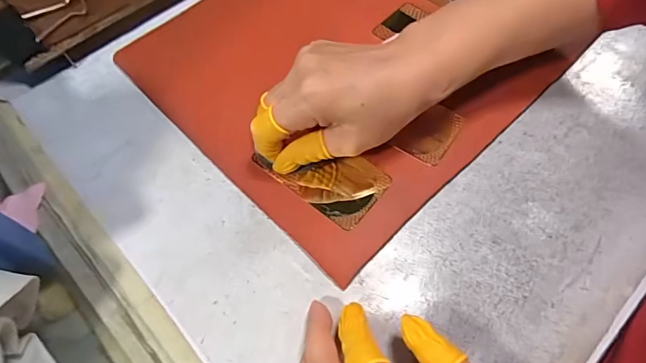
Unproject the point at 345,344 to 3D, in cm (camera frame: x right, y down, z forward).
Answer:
(1.1, 8.0, 20.4)

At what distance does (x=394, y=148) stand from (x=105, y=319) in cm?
20.8

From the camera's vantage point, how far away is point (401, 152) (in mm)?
284

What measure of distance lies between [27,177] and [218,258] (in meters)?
0.151

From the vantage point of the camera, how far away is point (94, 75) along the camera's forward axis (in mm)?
334

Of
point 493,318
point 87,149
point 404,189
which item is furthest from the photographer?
point 87,149

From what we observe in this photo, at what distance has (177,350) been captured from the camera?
0.235m

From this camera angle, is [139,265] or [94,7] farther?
[94,7]

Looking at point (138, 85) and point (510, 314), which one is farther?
point (138, 85)

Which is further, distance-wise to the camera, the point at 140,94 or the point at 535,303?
the point at 140,94

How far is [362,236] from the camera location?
260 mm

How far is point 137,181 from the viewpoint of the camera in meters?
0.289

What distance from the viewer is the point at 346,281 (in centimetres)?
25.1

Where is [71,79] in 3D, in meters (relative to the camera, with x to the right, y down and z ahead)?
(-0.201, -0.082, 0.333)

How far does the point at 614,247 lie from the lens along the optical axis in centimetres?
25.6

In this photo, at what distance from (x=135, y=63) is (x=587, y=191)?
34.5cm

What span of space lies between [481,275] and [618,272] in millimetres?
81

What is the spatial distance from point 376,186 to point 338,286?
0.069 metres

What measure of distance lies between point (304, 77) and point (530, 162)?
0.170 m

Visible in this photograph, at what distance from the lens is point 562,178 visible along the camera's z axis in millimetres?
281

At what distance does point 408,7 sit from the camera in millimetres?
350

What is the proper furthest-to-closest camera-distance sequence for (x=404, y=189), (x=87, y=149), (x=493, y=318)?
(x=87, y=149)
(x=404, y=189)
(x=493, y=318)

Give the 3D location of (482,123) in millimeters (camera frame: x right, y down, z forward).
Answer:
(114, -41, 299)
